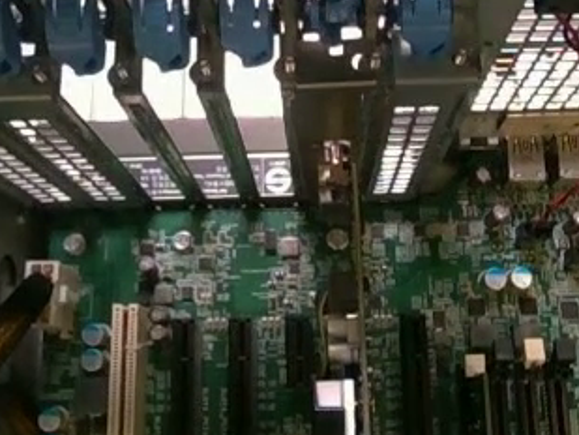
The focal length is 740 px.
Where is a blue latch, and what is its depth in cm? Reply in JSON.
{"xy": [77, 44], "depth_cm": 17.0}
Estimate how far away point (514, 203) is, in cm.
27.7
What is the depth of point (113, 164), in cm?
23.6
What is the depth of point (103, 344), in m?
0.269
